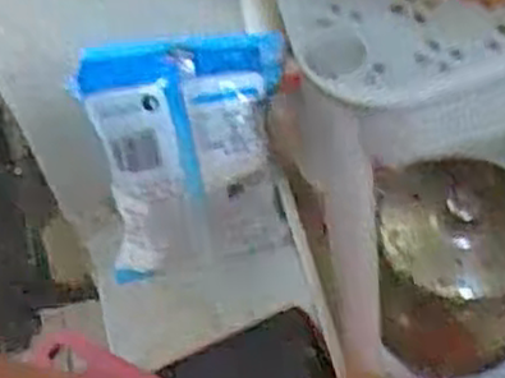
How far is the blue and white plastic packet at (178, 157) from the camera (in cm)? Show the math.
Endpoints: (178, 37), (178, 271)
Actual size: about 13.4 cm
Size in pixels = 271 - 37 = 234 px
Focal length: about 940 px
Depth = focal length * actual size / size in pixels = 940 * 13.4 / 234 = 53.8 cm
